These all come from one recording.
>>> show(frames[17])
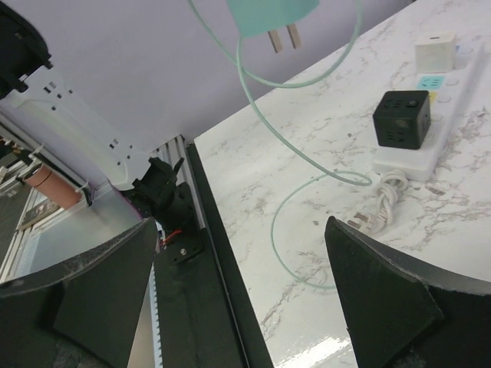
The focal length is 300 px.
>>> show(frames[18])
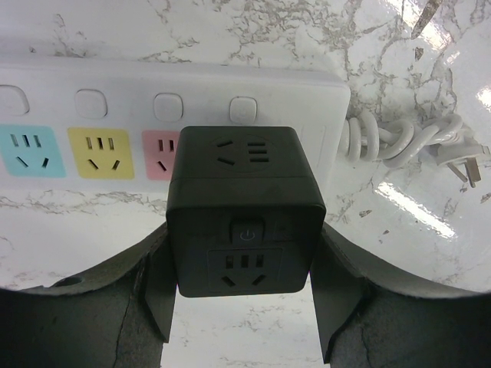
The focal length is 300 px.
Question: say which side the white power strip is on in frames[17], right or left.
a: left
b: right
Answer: b

